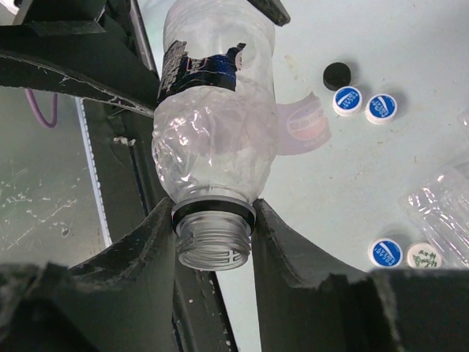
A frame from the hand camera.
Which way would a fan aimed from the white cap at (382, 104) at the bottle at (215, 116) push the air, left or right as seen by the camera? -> left
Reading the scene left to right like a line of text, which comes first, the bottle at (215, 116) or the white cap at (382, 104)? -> the bottle
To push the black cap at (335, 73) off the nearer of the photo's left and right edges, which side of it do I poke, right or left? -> left
